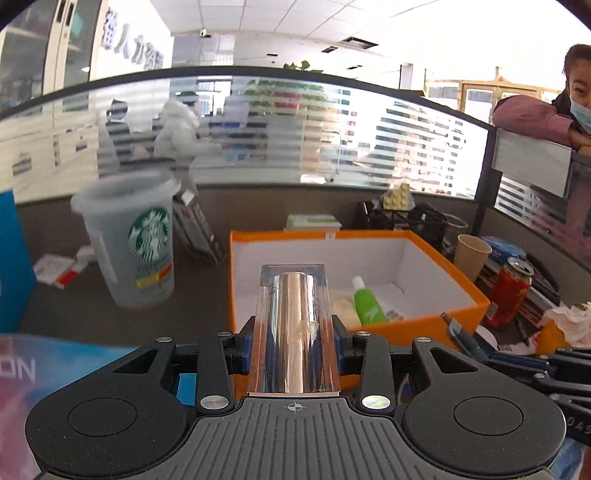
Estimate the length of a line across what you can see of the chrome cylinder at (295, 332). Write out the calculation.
Real size ≈ 2.1 cm
Edges: (268, 333), (317, 332)
Apparent size = √((317 - 268)² + (333 - 332)²) = 49 px
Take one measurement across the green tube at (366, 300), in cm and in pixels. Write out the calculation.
Real size ≈ 3.2 cm
Edges: (354, 307), (375, 297)
Apparent size = √((375 - 354)² + (307 - 297)²) = 23 px
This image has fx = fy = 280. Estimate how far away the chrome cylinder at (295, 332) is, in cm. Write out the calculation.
Depth = focal length · real size / apparent size = 280 · 2.1 / 49 = 12.0 cm
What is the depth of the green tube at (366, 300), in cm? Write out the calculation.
Depth = focal length · real size / apparent size = 280 · 3.2 / 23 = 39.0 cm
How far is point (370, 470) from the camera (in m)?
0.039
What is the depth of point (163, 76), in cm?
36.4
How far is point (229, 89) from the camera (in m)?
0.408
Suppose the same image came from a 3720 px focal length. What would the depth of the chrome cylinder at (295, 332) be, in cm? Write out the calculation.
Depth = focal length · real size / apparent size = 3720 · 2.1 / 49 = 159.4 cm
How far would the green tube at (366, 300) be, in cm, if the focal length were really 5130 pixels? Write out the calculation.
Depth = focal length · real size / apparent size = 5130 · 3.2 / 23 = 713.7 cm
